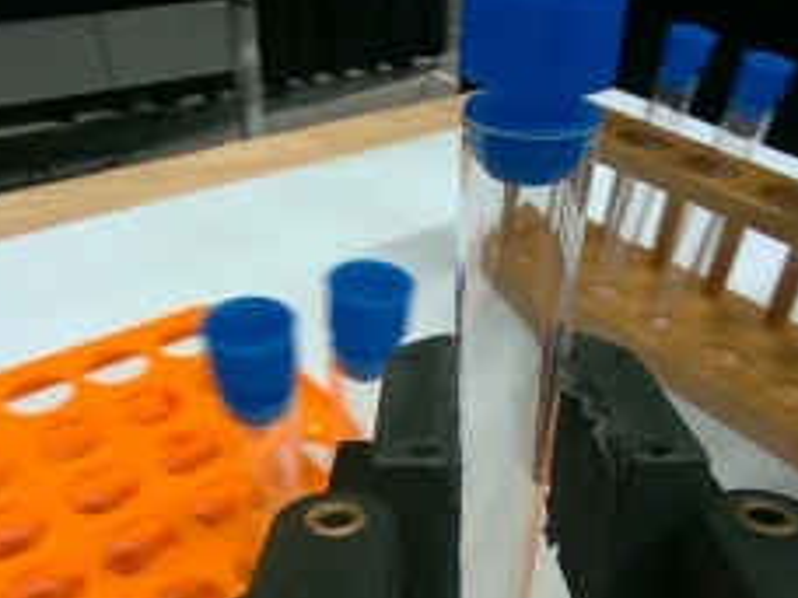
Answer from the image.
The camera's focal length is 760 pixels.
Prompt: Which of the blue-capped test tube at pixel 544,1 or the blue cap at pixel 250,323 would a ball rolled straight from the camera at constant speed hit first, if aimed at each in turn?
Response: the blue-capped test tube

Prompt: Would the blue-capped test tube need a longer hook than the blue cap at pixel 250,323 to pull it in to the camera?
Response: no

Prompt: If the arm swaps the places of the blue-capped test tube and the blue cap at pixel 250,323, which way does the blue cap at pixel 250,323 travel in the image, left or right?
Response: right

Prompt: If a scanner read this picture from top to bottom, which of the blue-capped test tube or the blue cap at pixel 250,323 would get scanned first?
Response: the blue-capped test tube

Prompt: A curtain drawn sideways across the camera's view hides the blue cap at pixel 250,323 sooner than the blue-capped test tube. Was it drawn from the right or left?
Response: left

